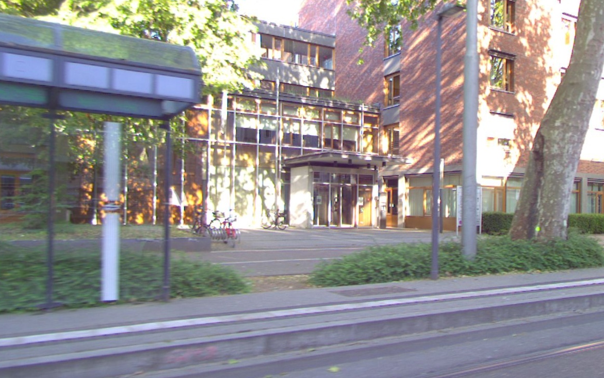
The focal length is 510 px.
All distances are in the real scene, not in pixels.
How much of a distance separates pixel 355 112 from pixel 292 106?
4332 millimetres

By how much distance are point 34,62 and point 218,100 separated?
2383 cm

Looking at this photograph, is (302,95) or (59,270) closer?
(59,270)

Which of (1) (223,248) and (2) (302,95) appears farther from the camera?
(2) (302,95)

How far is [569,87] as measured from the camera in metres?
10.4

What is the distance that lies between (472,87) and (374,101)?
22802 mm

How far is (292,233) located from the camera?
68.3 ft

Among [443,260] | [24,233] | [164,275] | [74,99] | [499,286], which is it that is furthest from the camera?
[24,233]

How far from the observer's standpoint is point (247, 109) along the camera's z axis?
1111 inches

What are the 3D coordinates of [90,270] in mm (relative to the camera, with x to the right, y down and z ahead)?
(-2640, 980, 6469)

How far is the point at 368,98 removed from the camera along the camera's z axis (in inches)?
1300

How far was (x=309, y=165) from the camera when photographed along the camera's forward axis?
1063 inches

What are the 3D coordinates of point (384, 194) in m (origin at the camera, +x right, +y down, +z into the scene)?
(5.22, 0.36, 31.88)

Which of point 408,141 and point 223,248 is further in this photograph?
point 408,141

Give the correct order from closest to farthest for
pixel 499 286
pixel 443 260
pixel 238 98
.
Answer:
1. pixel 499 286
2. pixel 443 260
3. pixel 238 98

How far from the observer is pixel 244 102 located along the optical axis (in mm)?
28533

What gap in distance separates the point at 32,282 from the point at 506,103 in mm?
25283

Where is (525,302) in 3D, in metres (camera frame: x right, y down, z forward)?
(2.89, 1.40, 6.38)

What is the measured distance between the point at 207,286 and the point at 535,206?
24.2 feet

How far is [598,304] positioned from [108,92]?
6794mm

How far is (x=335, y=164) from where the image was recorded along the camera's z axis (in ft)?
91.5

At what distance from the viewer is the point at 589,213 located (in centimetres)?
2662

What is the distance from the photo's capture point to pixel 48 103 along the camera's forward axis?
19.0 feet
